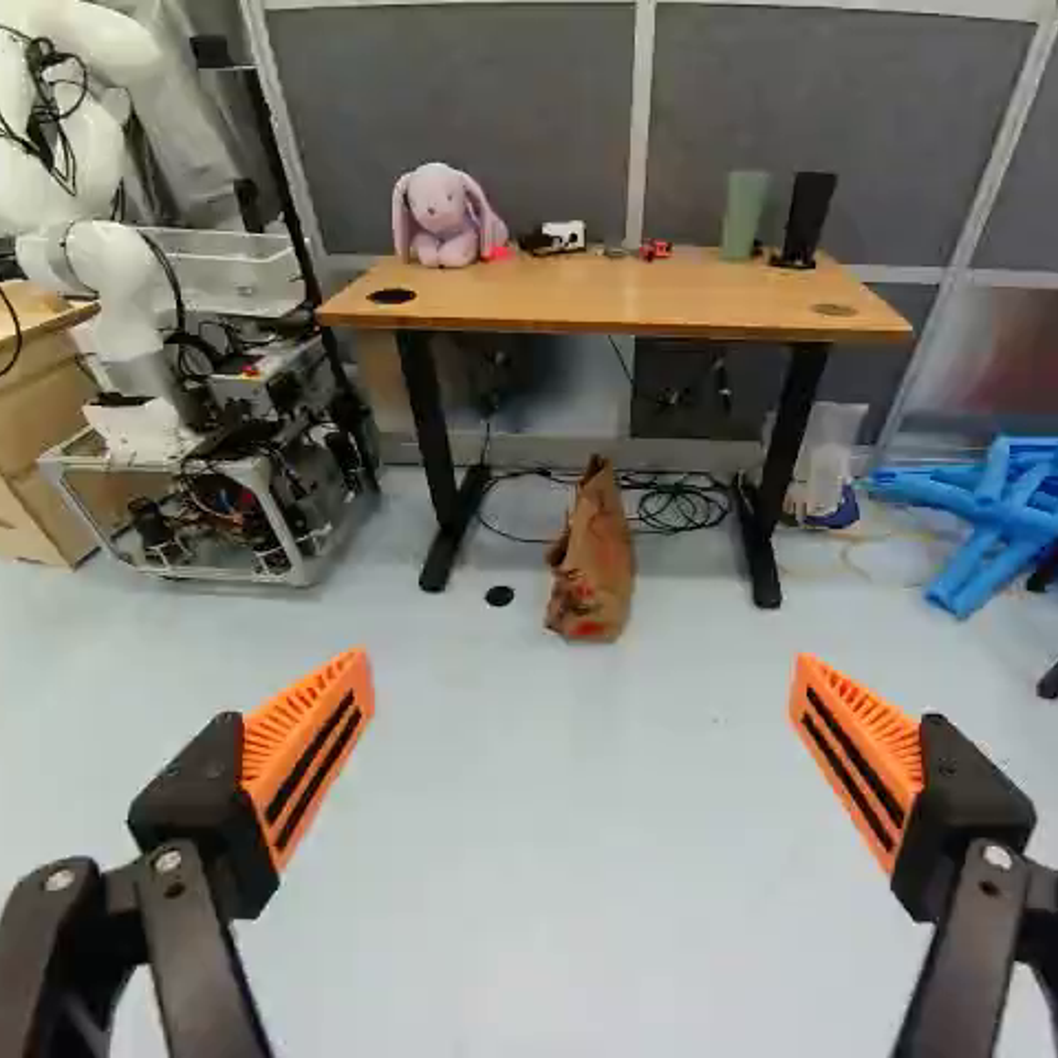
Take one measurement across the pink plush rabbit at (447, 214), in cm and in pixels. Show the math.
Actual size ≈ 22.1 cm
Endpoints: (393, 214), (497, 214)
Apparent size = 497 - 393 = 104 px
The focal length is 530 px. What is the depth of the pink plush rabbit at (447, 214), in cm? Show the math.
Distance from the camera = focal length · actual size / apparent size = 530 · 22.1 / 104 = 112.6 cm
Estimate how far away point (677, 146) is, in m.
1.26
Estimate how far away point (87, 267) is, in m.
0.91
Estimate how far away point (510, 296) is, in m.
1.01
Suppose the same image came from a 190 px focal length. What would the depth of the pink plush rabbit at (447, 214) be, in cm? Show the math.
Distance from the camera = focal length · actual size / apparent size = 190 · 22.1 / 104 = 40.4 cm
